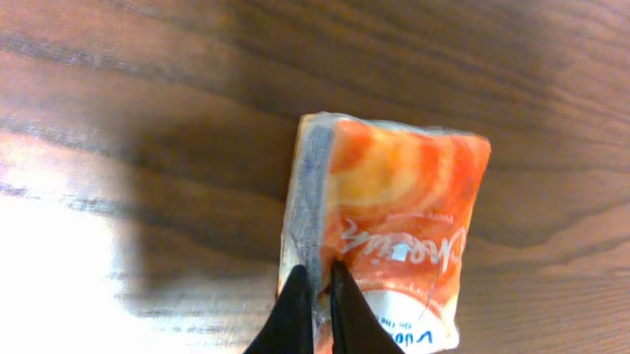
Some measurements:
Test item: indicate whether the packet near [386, 175] is located left or right of the gripper. Pretty sure it's right.
Teleop question: on the wrist feed, do I drive up or down to aim at the packet near [386, 175]? Up, in its own frame.
